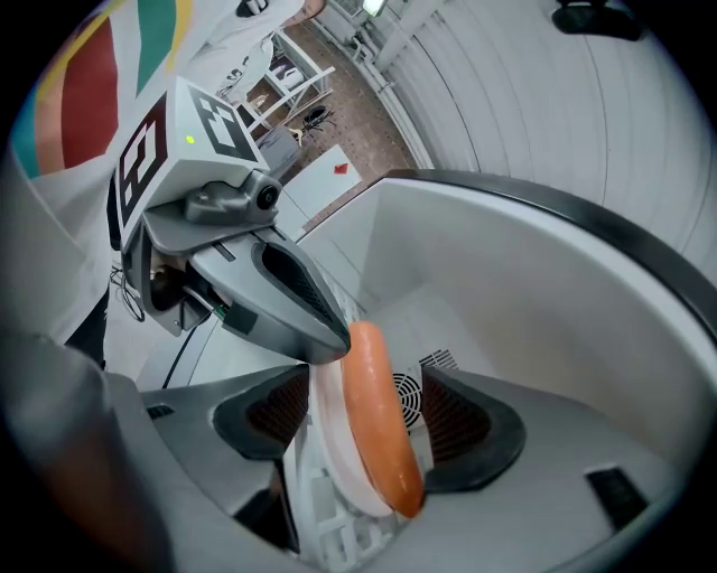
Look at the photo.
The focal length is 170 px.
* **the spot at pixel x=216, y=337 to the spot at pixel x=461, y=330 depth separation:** 5cm.
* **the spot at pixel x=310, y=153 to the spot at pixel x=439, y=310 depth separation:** 176cm.
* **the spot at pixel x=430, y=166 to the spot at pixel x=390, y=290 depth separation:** 177cm.
